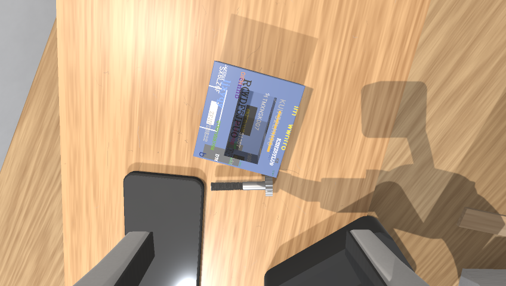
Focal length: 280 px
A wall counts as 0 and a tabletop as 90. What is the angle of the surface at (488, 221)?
around 90 deg
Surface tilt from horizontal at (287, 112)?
around 0 deg
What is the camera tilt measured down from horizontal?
around 75 deg
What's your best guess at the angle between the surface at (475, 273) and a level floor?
around 90 deg
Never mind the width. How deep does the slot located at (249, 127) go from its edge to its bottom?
around 2.4 cm
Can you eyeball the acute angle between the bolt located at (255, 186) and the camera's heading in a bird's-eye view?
around 84 deg
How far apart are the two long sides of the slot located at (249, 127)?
around 2.8 cm
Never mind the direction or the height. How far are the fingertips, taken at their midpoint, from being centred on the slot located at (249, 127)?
around 2.5 cm
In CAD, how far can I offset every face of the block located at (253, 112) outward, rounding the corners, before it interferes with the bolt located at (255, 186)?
around 0.6 cm
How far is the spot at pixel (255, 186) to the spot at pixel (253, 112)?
around 6.5 cm
